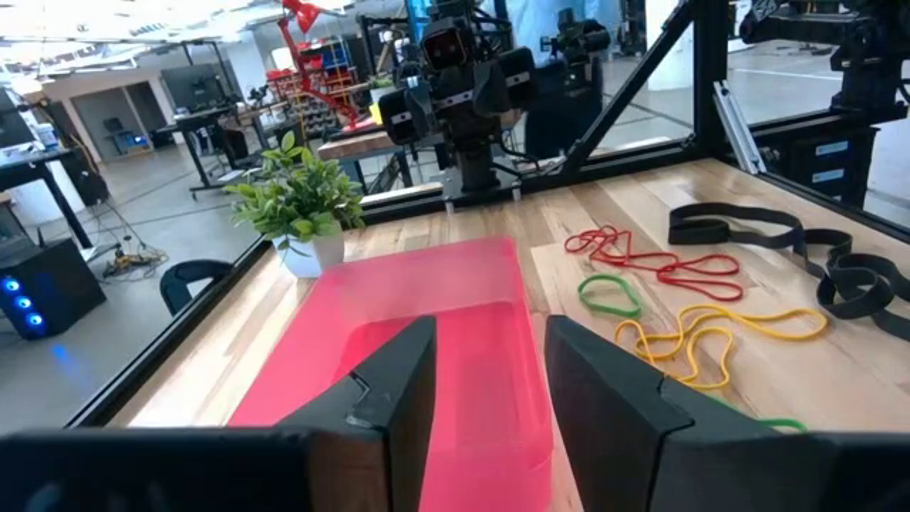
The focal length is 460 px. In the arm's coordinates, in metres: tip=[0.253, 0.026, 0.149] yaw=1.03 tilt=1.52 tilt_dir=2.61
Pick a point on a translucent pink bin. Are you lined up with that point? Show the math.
Translucent pink bin: at (452, 282)
Going straight down, the gripper lands: below the image
Offset right in the image: about -0.046 m
Offset up in the image: about 0.322 m
Image right, in the arm's axes = (cos(yaw), sin(yaw)) = (cos(1.03), sin(1.03)) = (0.515, 0.857)
Image up, in the arm's axes = (-sin(yaw), cos(yaw)) = (-0.857, 0.515)
Move = offset right * image right + offset up * image up = -0.046 * (0.515, 0.857) + 0.322 * (-0.857, 0.515) = (-0.300, 0.126) m
Goal = tip + move = (0.253, 0.026) + (-0.300, 0.126) = (-0.047, 0.152) m
Distance to move = sqrt((-0.300)^2 + 0.126^2) = 0.325 m
Lined up (within 0.02 m)? 0.325 >= 0.02, so no
